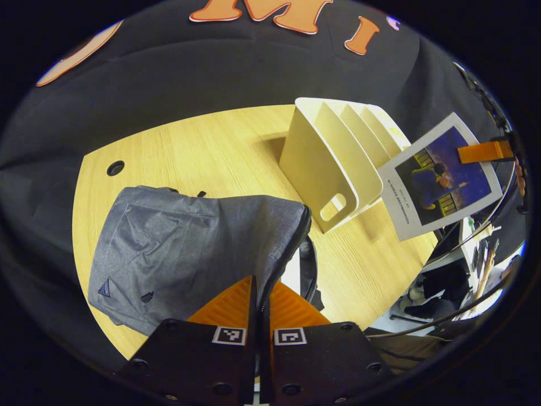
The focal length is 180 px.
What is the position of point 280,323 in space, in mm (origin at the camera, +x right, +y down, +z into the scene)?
(7, 72, 75)

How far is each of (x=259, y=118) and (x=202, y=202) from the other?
407mm

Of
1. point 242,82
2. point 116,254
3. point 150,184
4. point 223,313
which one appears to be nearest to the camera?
point 223,313

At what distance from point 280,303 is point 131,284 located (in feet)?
0.895

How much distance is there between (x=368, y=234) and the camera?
1.229ft

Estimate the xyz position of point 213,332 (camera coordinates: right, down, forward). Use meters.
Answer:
(-0.024, 0.066, 0.057)

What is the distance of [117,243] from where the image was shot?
22.2cm

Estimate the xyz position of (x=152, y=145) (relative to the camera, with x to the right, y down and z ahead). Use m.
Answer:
(-0.323, -0.184, 0.399)

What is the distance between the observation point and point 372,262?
33.9 cm

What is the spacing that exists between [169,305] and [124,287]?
90mm

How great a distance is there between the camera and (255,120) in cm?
52.2

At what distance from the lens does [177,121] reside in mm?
461

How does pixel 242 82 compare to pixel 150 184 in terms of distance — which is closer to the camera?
pixel 150 184

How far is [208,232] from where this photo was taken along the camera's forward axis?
277mm

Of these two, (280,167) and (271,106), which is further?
(271,106)

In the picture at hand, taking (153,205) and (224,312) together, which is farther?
(153,205)

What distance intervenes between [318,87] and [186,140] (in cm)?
54.6

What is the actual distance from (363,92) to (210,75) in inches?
27.31

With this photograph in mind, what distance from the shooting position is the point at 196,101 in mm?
429

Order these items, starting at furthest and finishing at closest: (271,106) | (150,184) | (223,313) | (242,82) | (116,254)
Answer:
(271,106) → (242,82) → (150,184) → (116,254) → (223,313)

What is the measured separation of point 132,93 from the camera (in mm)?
276

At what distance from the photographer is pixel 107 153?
1.171 feet

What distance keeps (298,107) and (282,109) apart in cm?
36.1
